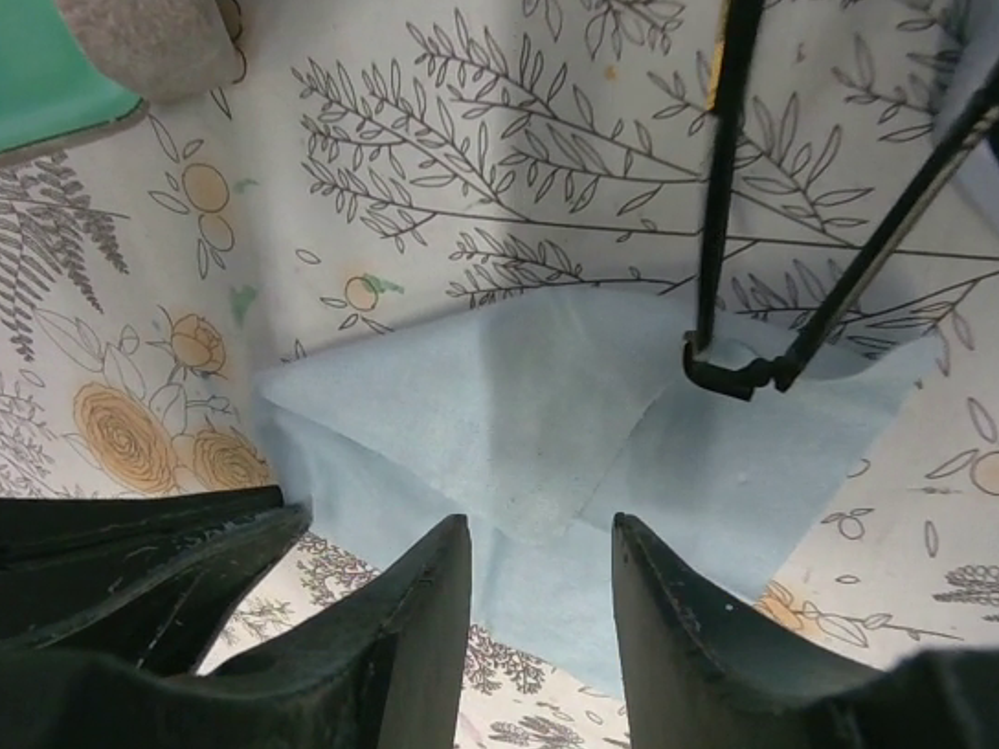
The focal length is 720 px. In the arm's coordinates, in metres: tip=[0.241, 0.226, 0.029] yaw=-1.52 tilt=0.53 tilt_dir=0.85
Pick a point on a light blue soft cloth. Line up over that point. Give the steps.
Light blue soft cloth: at (540, 415)
Going straight down, the gripper lands at: (568, 490)
Error right in the image ≈ -0.006 m
Error up in the image ≈ 0.018 m
Image right, in the arm's axes = (cos(yaw), sin(yaw)) = (cos(-1.52), sin(-1.52)) = (0.051, -0.999)
Image up, in the arm's axes = (-sin(yaw), cos(yaw)) = (0.999, 0.051)
Move = error right × image right + error up × image up = -0.006 × (0.051, -0.999) + 0.018 × (0.999, 0.051) = (0.018, 0.007) m
New position = tip + move = (0.241, 0.226) + (0.018, 0.007) = (0.259, 0.233) m
Distance to move = √(0.018² + 0.007²) = 0.019 m
Already lined up (within 0.02 m)? 0.019 < 0.02, so yes
